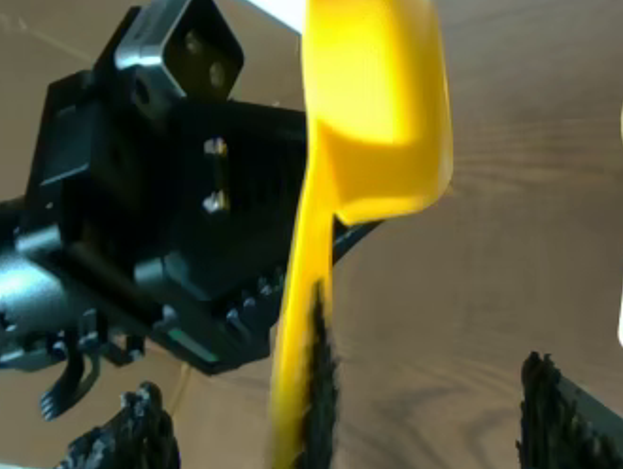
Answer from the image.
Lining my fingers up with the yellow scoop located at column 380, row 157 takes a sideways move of 0.012 metres right.
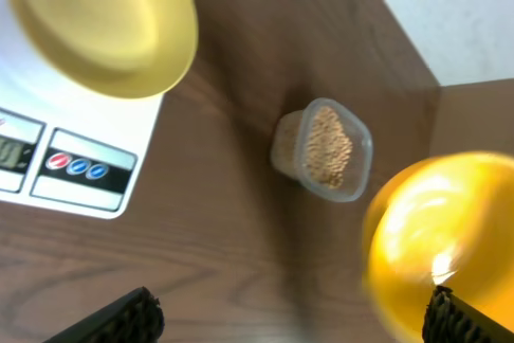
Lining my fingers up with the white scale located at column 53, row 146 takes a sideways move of 0.185 metres left.
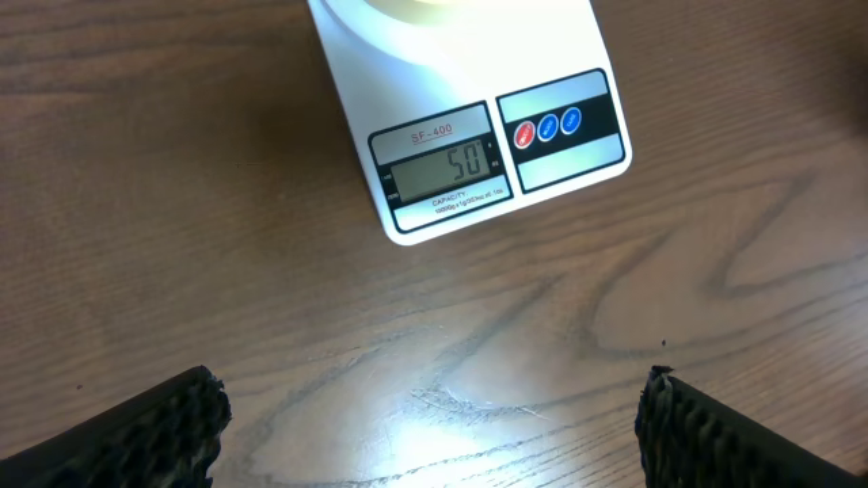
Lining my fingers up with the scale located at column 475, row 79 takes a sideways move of 0.021 metres right.
